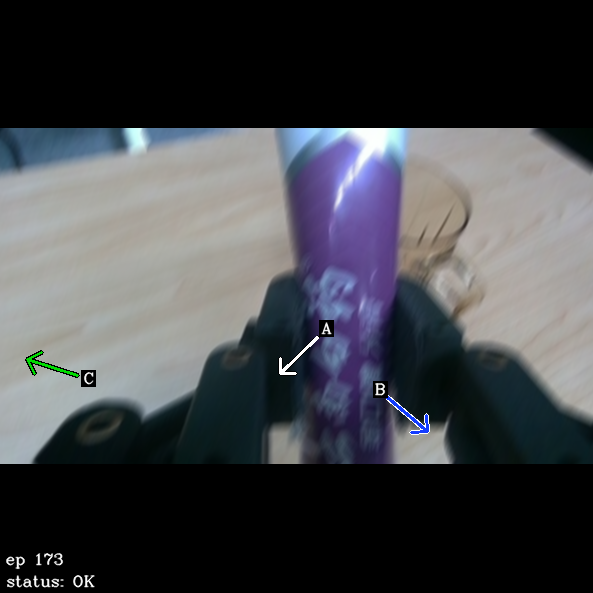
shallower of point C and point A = point A
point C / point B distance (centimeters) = 26.0
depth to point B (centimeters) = 21.9
